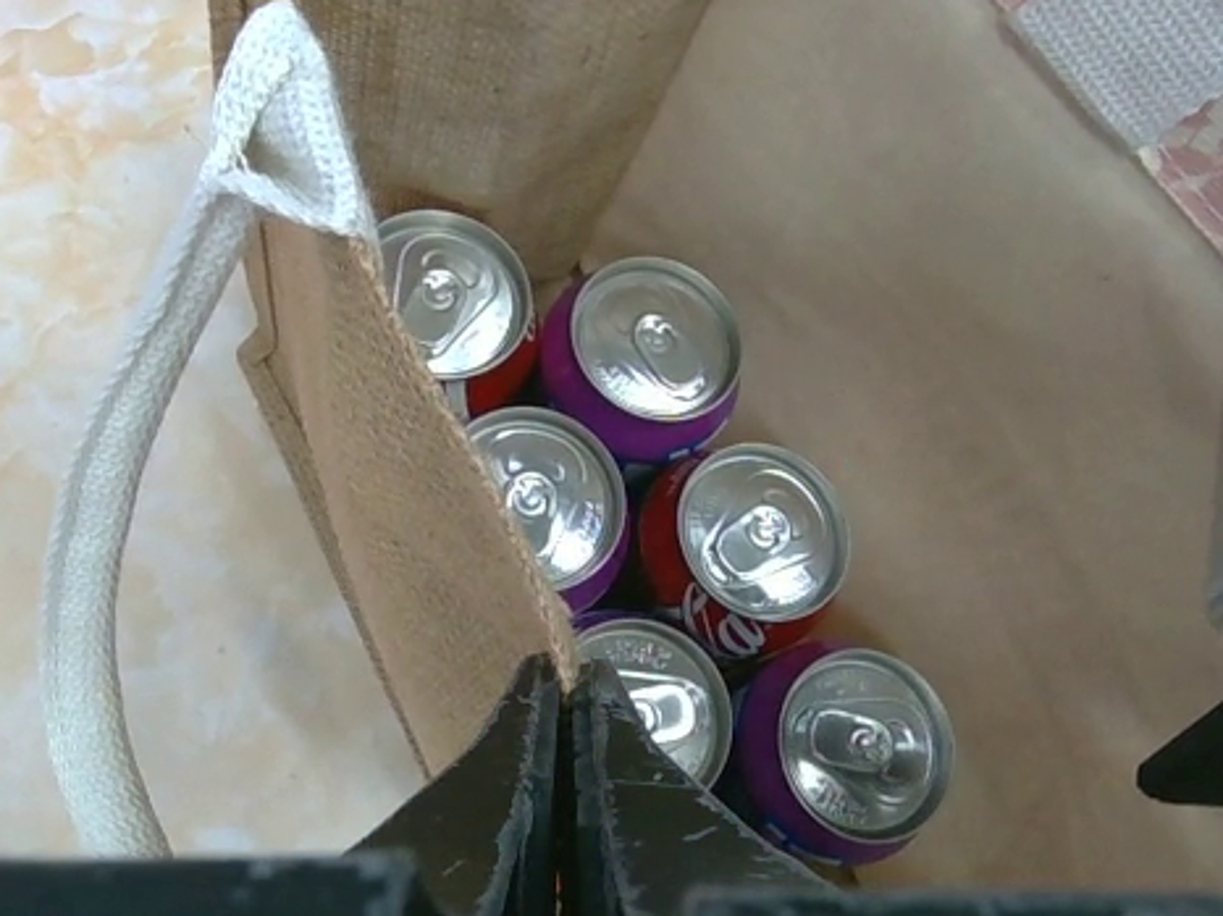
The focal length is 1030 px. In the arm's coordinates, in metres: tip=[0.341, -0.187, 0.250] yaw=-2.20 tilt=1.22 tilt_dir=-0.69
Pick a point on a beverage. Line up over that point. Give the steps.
Beverage: at (547, 463)
Where the gripper would land: (457, 828)
Gap right in the picture ≈ 0.013 m
Gap up in the picture ≈ 0.090 m
Picture right, in the arm's axes = (cos(yaw), sin(yaw)) = (cos(-2.20), sin(-2.20)) = (-0.589, -0.808)
Picture up, in the arm's axes = (-sin(yaw), cos(yaw)) = (0.808, -0.589)
Move = gap right × picture right + gap up × picture up = 0.013 × (-0.589, -0.808) + 0.090 × (0.808, -0.589) = (0.065, -0.064) m
New position = tip + move = (0.341, -0.187) + (0.065, -0.064) = (0.406, -0.251) m
Length of the move = √(0.065² + (-0.064)²) = 0.091 m
Lined up already (within 0.02 m)? 0.091 ≥ 0.02, so no
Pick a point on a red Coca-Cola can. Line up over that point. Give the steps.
Red Coca-Cola can: at (741, 526)
Where the gripper would land: (457, 828)
Gap right in the picture ≈ 0.069 m
Gap up in the picture ≈ 0.076 m
Picture right, in the arm's axes = (cos(yaw), sin(yaw)) = (cos(-2.20), sin(-2.20)) = (-0.589, -0.808)
Picture up, in the arm's axes = (-sin(yaw), cos(yaw)) = (0.808, -0.589)
Move = gap right × picture right + gap up × picture up = 0.069 × (-0.589, -0.808) + 0.076 × (0.808, -0.589) = (0.021, -0.101) m
New position = tip + move = (0.341, -0.187) + (0.021, -0.101) = (0.362, -0.288) m
Length of the move = √(0.021² + (-0.101)²) = 0.103 m
Lined up already (within 0.02 m)? 0.103 ≥ 0.02, so no
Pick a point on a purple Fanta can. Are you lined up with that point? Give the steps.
Purple Fanta can: at (641, 345)
Where the gripper would land: (457, 828)
Gap right in the picture ≈ 0.041 m
Gap up in the picture ≈ 0.131 m
Picture right, in the arm's axes = (cos(yaw), sin(yaw)) = (cos(-2.20), sin(-2.20)) = (-0.589, -0.808)
Picture up, in the arm's axes = (-sin(yaw), cos(yaw)) = (0.808, -0.589)
Move = gap right × picture right + gap up × picture up = 0.041 × (-0.589, -0.808) + 0.131 × (0.808, -0.589) = (0.082, -0.110) m
New position = tip + move = (0.341, -0.187) + (0.082, -0.110) = (0.423, -0.297) m
Length of the move = √(0.082² + (-0.110)²) = 0.137 m
Lined up (within 0.02 m)? 0.137 ≥ 0.02, so no
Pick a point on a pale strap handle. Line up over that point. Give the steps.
Pale strap handle: at (279, 158)
Where the gripper would land: (457, 828)
Gap right in the picture ≈ -0.045 m
Gap up in the picture ≈ 0.064 m
Picture right, in the arm's axes = (cos(yaw), sin(yaw)) = (cos(-2.20), sin(-2.20)) = (-0.589, -0.808)
Picture up, in the arm's axes = (-sin(yaw), cos(yaw)) = (0.808, -0.589)
Move = gap right × picture right + gap up × picture up = -0.045 × (-0.589, -0.808) + 0.064 × (0.808, -0.589) = (0.078, -0.001) m
New position = tip + move = (0.341, -0.187) + (0.078, -0.001) = (0.419, -0.188) m
Length of the move = √(0.078² + (-0.001)²) = 0.078 m
Lined up already (within 0.02 m)? 0.078 ≥ 0.02, so no
